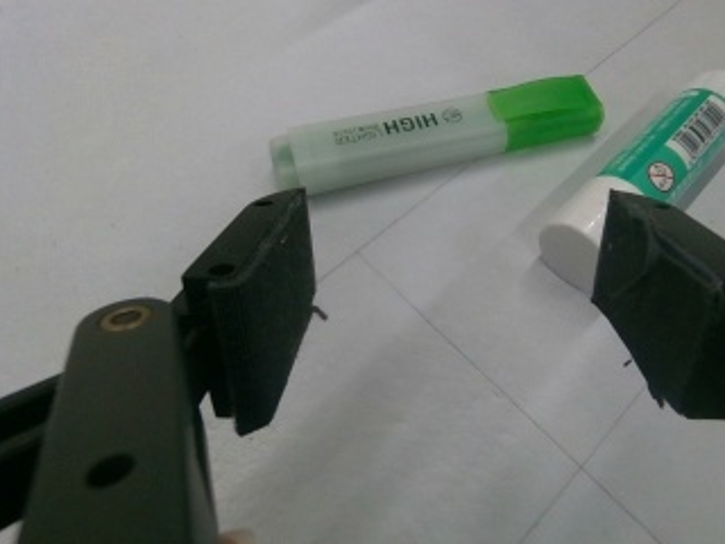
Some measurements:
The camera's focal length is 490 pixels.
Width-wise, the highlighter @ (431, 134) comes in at 23 mm.
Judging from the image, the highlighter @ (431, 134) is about 119 mm long.
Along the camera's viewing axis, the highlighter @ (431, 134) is 170 mm out.
